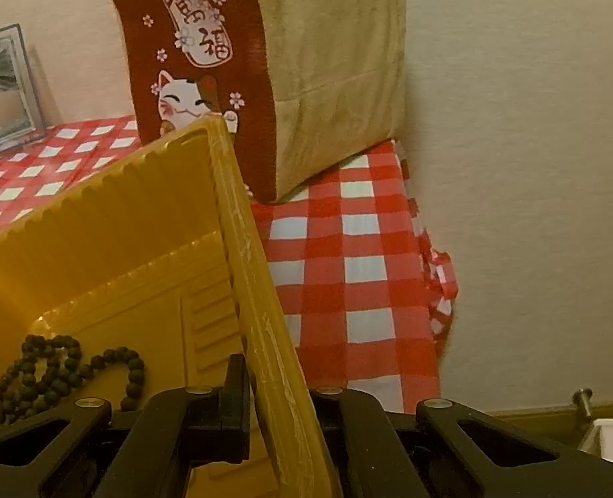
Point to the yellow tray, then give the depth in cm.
[154, 255], 28.9 cm
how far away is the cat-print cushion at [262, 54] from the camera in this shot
33.1 cm.
